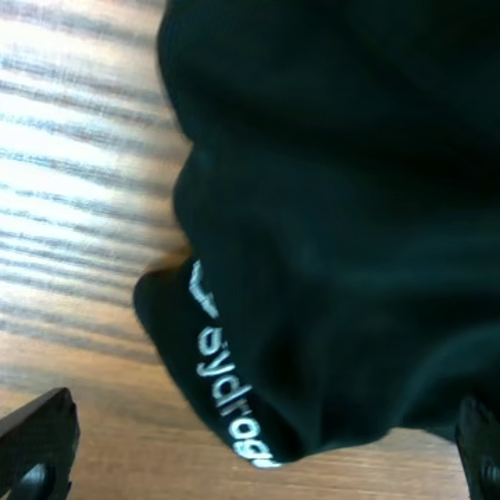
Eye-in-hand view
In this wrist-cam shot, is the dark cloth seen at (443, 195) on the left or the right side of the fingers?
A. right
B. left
A
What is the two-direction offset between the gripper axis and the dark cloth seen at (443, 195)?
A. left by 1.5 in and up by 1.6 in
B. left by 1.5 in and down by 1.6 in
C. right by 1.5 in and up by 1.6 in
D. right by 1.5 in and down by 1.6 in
C
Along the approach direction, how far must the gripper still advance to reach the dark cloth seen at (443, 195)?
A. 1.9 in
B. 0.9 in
B
